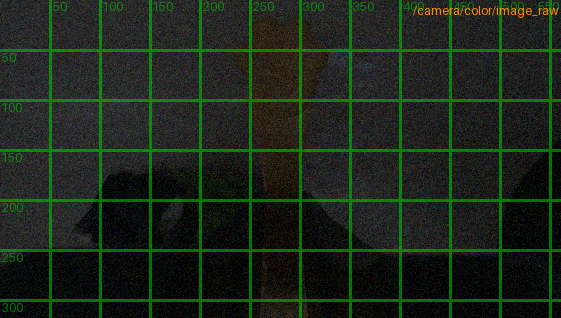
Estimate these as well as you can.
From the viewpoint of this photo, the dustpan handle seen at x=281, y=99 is 12.2 cm away.
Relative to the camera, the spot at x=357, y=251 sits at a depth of 7.6 cm.
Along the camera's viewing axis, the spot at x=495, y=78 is 18.7 cm out.
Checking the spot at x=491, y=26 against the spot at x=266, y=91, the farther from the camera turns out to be the spot at x=491, y=26.
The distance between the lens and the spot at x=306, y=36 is 11.9 cm.
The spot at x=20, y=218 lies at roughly 19.2 cm from the camera.
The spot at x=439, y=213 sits 21.0 cm from the camera.
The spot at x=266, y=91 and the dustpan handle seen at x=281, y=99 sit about 0.7 cm from each other.
